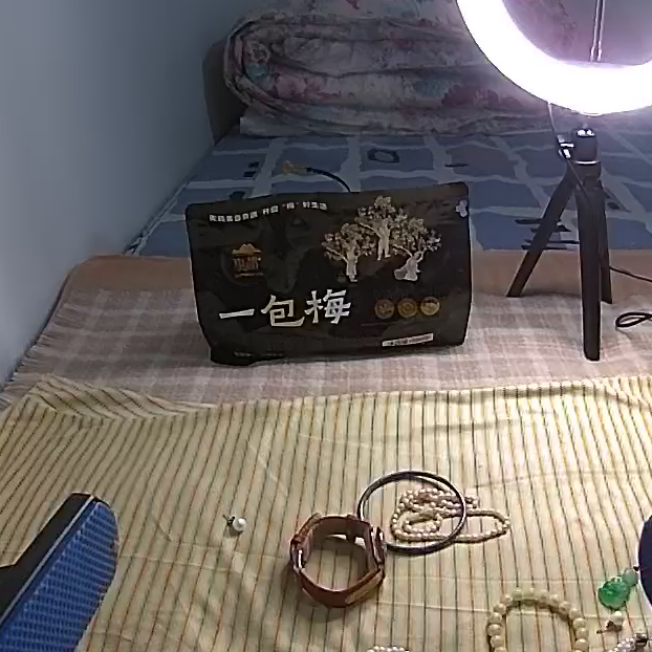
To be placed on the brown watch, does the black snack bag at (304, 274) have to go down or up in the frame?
Down.
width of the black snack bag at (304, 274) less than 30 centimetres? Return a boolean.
True
